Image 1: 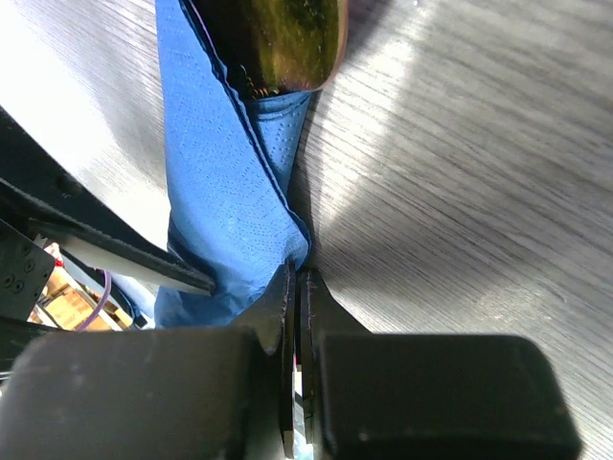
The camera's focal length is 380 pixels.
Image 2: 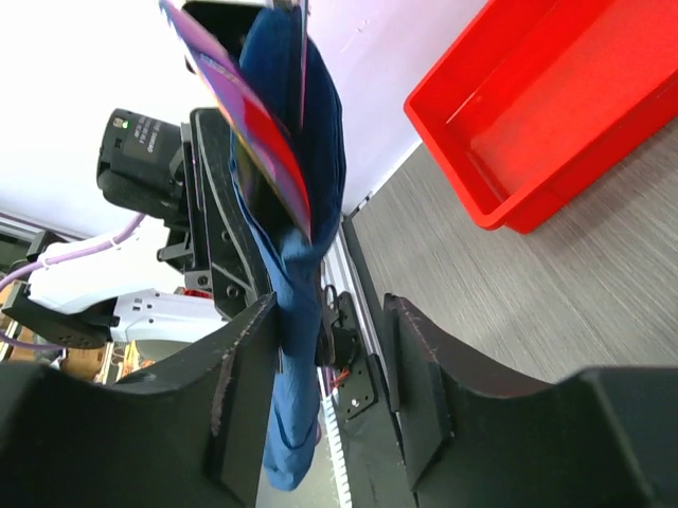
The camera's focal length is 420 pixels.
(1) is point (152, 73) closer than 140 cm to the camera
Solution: Yep
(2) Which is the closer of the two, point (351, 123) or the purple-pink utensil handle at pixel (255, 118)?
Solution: The closer one is the purple-pink utensil handle at pixel (255, 118).
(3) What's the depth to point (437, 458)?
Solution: 7.7 cm, roughly.
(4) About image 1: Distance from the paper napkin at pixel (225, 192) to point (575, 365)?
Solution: Approximately 10.9 cm.
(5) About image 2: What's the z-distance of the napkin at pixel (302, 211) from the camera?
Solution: It's 10.9 cm away.
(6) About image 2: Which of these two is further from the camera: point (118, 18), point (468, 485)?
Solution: Point (118, 18), it's more distant.
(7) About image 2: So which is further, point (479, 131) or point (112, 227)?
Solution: The more distant is point (112, 227).
